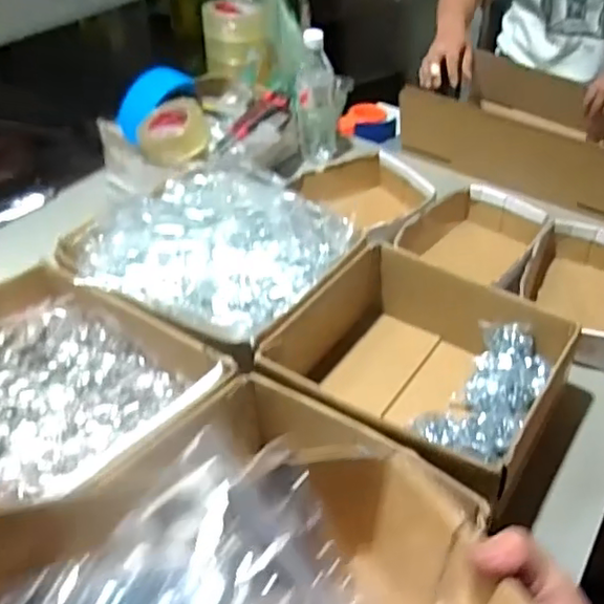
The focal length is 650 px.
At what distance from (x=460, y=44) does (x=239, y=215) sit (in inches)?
25.04

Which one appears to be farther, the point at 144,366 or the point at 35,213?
the point at 35,213

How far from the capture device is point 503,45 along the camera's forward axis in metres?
1.476

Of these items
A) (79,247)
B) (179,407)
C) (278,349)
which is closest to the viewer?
(179,407)

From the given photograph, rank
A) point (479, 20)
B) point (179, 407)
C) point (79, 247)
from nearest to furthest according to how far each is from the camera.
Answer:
point (179, 407), point (79, 247), point (479, 20)

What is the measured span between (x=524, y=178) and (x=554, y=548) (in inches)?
28.07

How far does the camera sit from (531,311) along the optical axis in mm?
780

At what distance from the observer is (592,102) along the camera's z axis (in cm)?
125.5

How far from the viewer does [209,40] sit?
1307 millimetres

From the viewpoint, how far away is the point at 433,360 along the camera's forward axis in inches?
33.56

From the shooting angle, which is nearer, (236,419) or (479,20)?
(236,419)

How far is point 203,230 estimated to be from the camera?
863mm

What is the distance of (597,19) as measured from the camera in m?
1.289

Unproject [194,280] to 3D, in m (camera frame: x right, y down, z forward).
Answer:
(-0.121, -0.022, 0.831)

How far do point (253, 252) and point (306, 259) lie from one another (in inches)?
2.62

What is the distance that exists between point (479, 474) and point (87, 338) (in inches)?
19.84

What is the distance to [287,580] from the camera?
0.336m

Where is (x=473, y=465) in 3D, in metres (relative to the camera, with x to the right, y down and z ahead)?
(0.165, 0.158, 0.592)

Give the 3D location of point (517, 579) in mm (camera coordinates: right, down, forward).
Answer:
(111, 144, 308)

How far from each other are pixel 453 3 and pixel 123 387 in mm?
984

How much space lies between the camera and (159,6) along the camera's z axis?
160.4cm

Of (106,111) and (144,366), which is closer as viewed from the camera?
(144,366)
